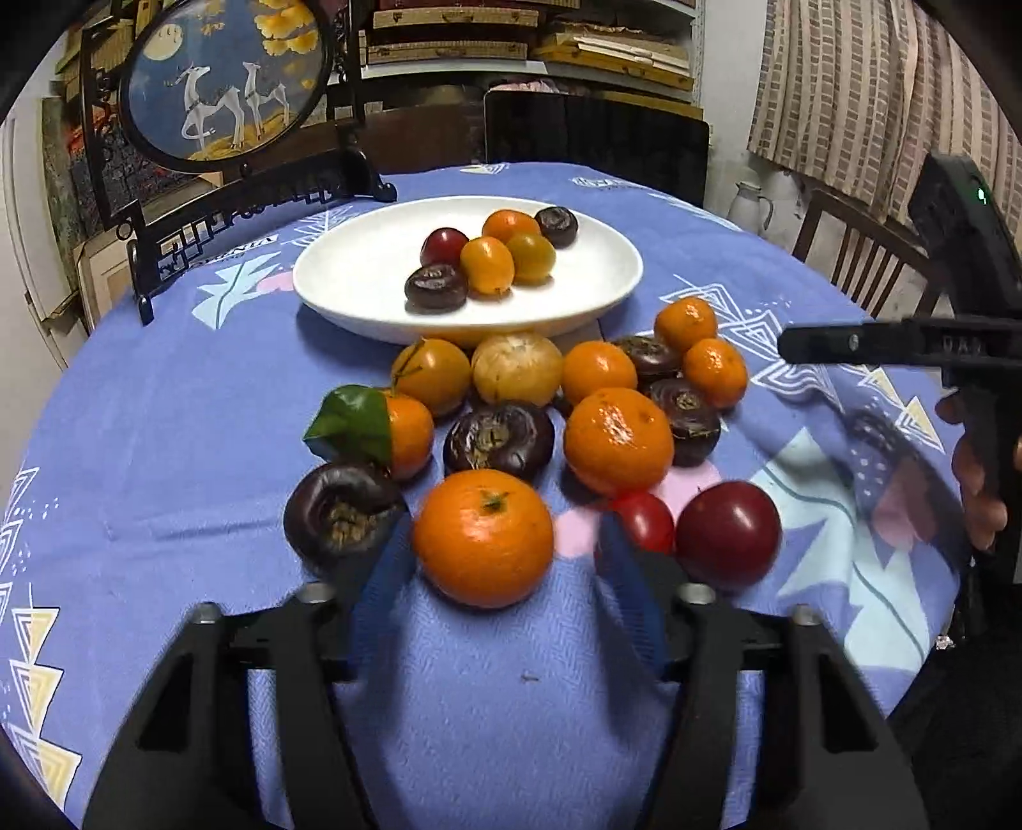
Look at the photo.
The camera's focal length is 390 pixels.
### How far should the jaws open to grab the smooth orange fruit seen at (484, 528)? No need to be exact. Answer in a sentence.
The estimated width of the smooth orange fruit seen at (484, 528) is 4 cm.

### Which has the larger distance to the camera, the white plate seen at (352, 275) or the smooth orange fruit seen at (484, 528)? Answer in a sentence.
Between the white plate seen at (352, 275) and the smooth orange fruit seen at (484, 528), the greater distance from the camera belongs to the white plate.

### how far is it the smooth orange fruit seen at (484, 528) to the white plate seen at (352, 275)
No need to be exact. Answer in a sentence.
Taking depth into account, the smooth orange fruit seen at (484, 528) and the white plate seen at (352, 275) are 25 cm apart.

